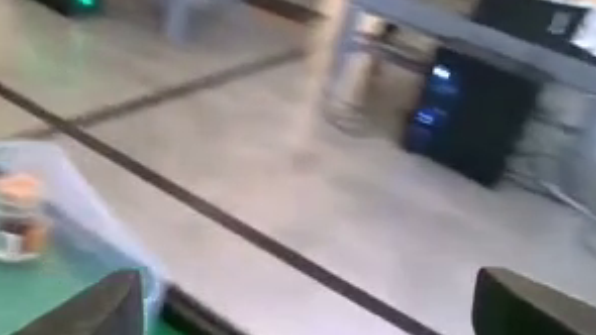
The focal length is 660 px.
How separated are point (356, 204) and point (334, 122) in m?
0.73

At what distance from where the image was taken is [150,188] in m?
2.17

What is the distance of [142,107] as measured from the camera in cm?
272.2

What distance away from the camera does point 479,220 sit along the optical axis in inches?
98.56

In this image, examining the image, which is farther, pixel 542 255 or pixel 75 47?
pixel 75 47

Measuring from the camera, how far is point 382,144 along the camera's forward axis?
2923 mm

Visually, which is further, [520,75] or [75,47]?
[75,47]

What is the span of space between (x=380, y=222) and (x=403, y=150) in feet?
2.25

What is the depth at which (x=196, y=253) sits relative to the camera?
1.91 metres

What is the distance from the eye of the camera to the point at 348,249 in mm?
2127

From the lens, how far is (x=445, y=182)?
2.73 m

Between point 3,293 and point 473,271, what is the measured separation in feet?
6.34

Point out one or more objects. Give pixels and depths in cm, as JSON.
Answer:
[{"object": "grey-pink lid", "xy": [17, 214], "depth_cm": 45.0}]

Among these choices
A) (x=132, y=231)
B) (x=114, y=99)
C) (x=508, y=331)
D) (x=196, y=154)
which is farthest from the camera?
(x=114, y=99)

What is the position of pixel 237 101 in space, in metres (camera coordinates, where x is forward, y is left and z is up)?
(2.995, 0.283, 0.298)

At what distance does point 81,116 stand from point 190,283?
1.07m

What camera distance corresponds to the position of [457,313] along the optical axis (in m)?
1.96

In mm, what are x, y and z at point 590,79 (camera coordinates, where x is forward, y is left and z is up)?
(2827, -1206, 361)
